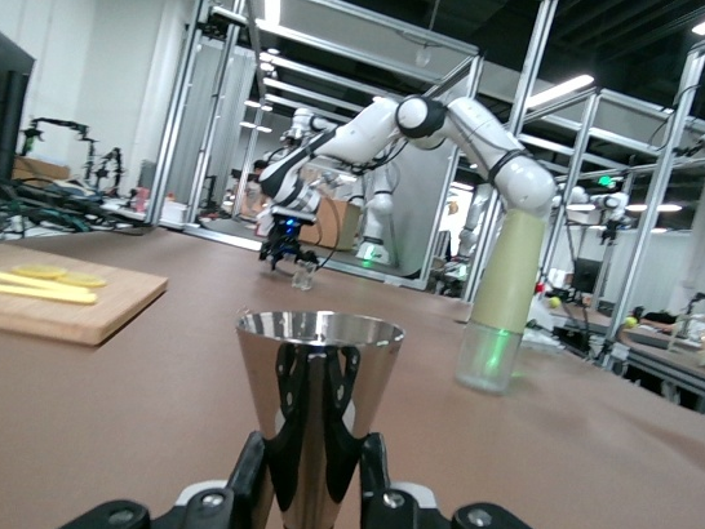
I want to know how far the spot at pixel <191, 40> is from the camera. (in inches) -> 66.7 in.
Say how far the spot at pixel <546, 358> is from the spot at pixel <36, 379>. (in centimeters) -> 93.6 cm.
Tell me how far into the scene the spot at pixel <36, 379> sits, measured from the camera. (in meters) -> 0.347 m.
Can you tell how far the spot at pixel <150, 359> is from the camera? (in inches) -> 17.5 in.
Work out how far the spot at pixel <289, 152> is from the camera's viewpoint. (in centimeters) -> 128.8 cm.
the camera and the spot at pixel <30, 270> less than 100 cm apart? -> Yes.
